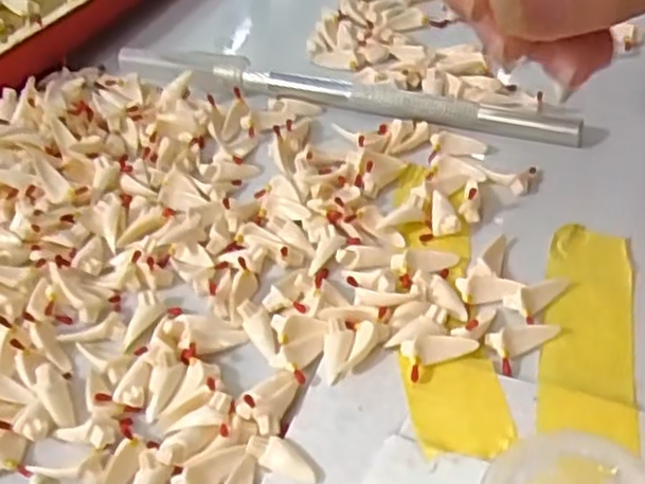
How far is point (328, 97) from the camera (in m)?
0.228
